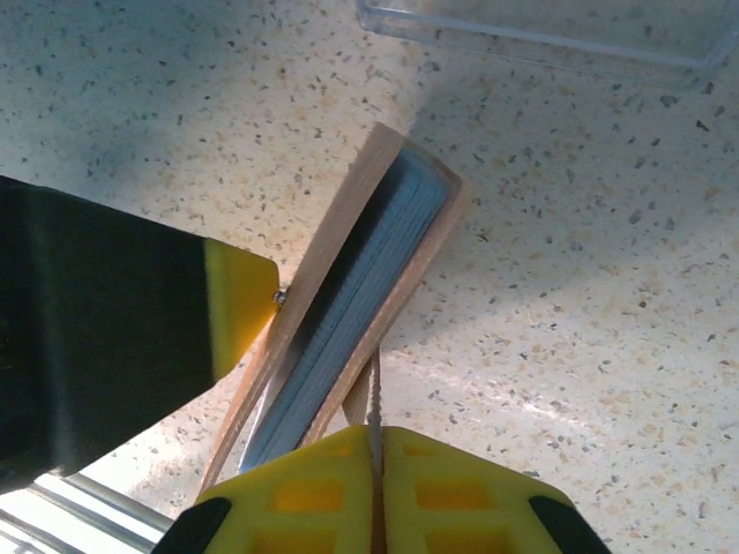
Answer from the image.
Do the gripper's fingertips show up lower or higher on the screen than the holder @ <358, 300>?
Lower.
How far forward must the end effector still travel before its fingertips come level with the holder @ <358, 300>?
Approximately 1.1cm.
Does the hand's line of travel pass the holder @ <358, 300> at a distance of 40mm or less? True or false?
True
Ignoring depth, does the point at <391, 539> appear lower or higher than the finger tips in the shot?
Lower.
